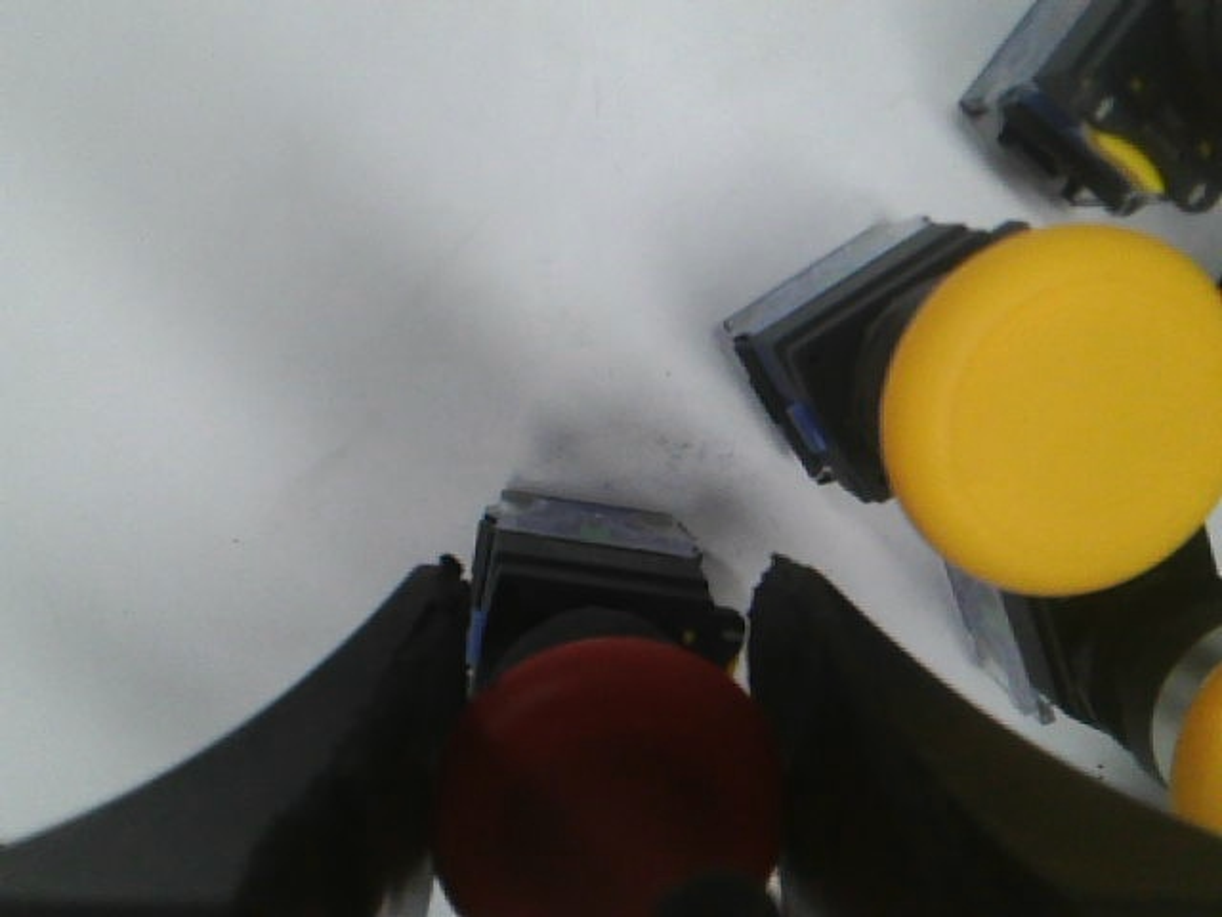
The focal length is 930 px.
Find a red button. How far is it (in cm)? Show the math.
Location: (608, 776)
Opposite edges: (445, 776), (776, 776)
Apparent size = 776 − 445 = 331 px
Real size ≈ 3.6 cm
Depth = focal length × real size / apparent size = 930 × 3.6 / 331 = 10.1 cm
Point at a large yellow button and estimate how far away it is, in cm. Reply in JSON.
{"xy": [1056, 405], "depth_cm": 9.4}
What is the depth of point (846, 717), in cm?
9.2
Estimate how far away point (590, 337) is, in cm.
16.5
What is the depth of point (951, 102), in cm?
16.3
